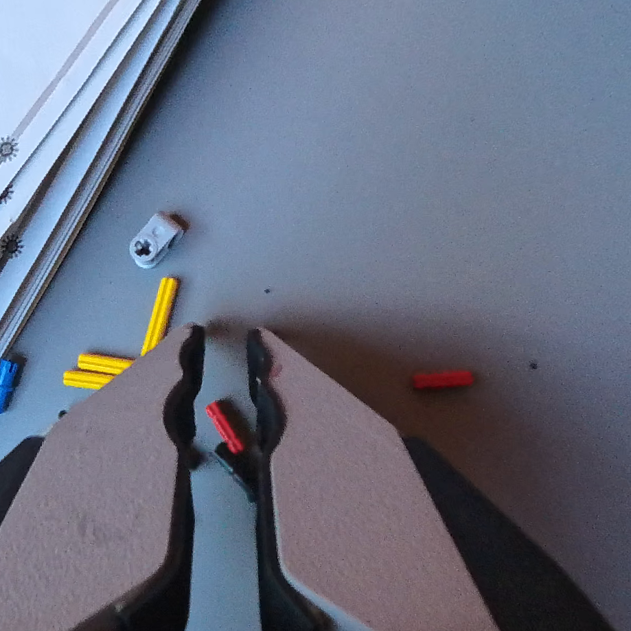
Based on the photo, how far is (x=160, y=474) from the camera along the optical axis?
0.082m

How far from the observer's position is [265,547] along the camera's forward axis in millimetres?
72

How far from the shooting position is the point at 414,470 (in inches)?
3.53

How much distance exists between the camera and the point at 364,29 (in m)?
0.171

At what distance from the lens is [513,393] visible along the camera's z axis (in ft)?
0.530

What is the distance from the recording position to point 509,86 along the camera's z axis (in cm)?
17.4
